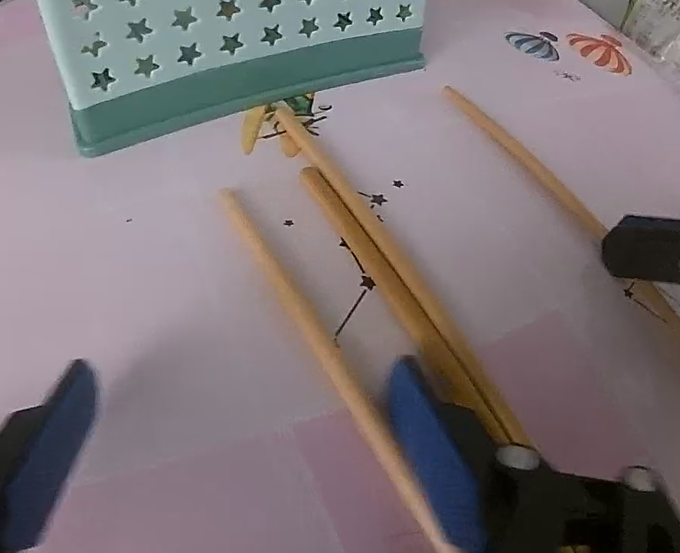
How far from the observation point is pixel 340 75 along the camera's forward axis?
21.6 cm

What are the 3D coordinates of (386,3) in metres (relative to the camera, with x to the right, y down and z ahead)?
(0.028, -0.130, 0.200)

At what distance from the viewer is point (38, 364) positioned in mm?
119

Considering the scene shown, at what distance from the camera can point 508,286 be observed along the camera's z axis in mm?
156

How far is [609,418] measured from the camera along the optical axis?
128 millimetres

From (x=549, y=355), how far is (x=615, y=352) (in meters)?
0.03

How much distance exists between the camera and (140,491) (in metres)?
0.10

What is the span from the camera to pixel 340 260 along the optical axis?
0.510 feet

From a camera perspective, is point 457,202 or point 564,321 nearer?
point 564,321

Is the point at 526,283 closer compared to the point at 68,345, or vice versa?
the point at 68,345

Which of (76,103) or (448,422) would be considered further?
(76,103)

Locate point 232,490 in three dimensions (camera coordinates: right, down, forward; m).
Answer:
(-0.025, 0.054, 0.108)

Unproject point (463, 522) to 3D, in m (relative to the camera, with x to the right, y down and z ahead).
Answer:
(0.024, 0.044, 0.075)

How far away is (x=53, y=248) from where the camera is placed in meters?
0.14

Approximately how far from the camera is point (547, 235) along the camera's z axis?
6.81 inches

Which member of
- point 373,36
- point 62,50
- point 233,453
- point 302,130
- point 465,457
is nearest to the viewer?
point 465,457

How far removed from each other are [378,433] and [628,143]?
0.712 ft

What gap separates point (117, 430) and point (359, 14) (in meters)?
0.20

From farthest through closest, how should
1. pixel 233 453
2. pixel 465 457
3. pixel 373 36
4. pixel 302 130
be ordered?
pixel 373 36 > pixel 302 130 > pixel 233 453 > pixel 465 457

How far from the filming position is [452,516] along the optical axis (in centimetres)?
7.9

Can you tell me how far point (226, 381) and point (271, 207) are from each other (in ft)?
0.22

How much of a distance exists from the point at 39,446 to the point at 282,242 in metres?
0.10

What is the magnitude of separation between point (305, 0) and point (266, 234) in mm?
106
